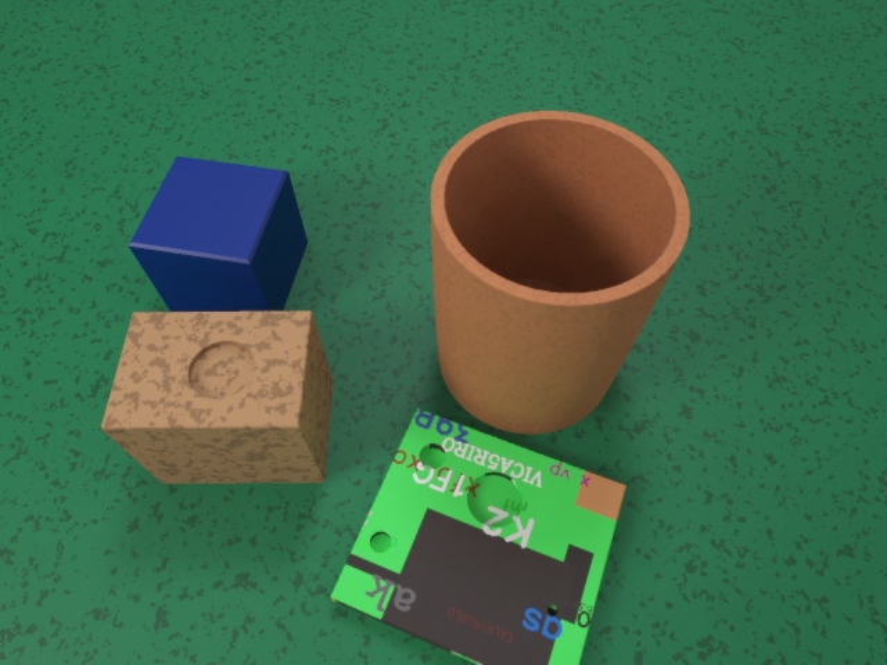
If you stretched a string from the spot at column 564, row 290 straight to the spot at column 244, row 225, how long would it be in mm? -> approx. 158 millimetres
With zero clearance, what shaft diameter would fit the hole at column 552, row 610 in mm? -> approx. 4 millimetres
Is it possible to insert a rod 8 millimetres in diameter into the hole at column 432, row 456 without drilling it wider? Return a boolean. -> true
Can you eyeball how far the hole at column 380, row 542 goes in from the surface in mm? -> approx. 4 millimetres
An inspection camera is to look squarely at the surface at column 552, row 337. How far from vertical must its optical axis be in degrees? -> approx. 90°
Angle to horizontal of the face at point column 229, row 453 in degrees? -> approx. 90°
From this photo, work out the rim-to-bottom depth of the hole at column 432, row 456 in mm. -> approx. 6 millimetres
